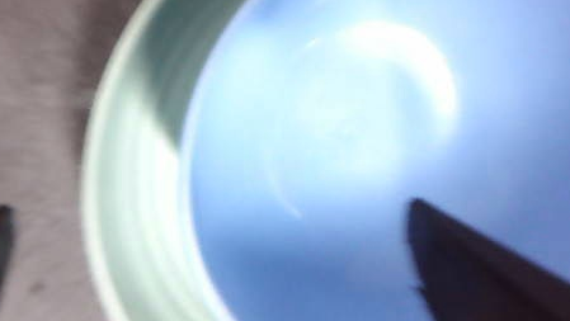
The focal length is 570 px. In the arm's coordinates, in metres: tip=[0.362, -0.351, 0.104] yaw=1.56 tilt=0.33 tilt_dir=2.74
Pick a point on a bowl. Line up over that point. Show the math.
Bowl: pixel (381, 131)
Where the gripper would land: (199, 178)
Gap right in the image ≈ 0.069 m
Gap up in the image ≈ 0.007 m
Image right, in the arm's axes = (cos(yaw), sin(yaw)) = (cos(1.56), sin(1.56)) = (0.011, 1.000)
Image up, in the arm's axes = (-sin(yaw), cos(yaw)) = (-1.000, 0.011)
Move = gap right × image right + gap up × image up = 0.069 × (0.011, 1.000) + 0.007 × (-1.000, 0.011) = (-0.006, 0.069) m
Goal = tip + move = (0.362, -0.351) + (-0.006, 0.069) = (0.356, -0.282) m
Distance to move = √((-0.006)² + 0.069²) = 0.069 m
Lined up already (within 0.02 m)? 0.069 ≥ 0.02, so no
